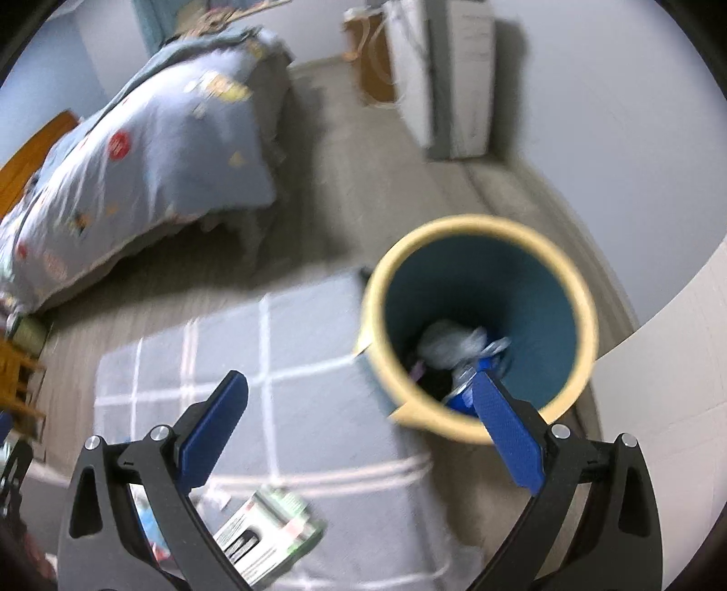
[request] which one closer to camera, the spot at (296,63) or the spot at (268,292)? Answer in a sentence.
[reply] The spot at (268,292) is closer.
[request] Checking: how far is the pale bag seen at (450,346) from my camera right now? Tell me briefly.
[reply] Close to 41.7 cm.
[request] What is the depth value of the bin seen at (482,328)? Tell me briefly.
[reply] 45.1 cm or so.
